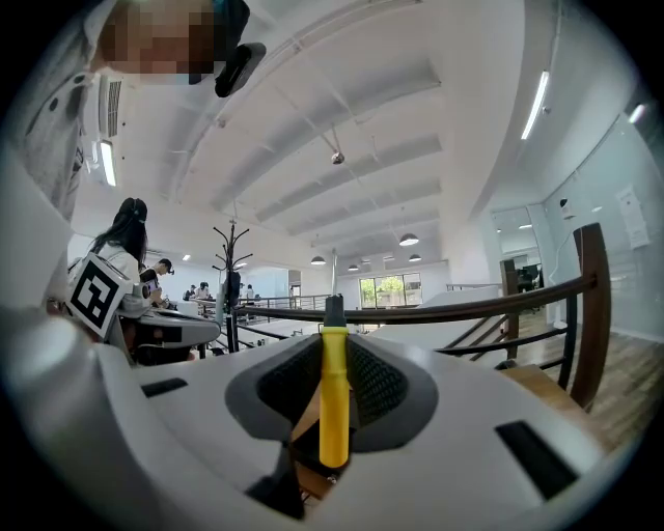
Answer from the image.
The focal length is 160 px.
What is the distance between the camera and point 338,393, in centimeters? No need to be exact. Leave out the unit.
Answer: 9
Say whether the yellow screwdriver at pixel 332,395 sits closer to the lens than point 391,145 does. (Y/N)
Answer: Y
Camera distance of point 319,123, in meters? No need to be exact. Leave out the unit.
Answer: 2.11
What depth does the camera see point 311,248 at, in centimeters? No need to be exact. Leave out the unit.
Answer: 662
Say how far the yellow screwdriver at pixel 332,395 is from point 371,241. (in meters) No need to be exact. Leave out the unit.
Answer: 6.64
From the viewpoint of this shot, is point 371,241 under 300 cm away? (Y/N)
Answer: N
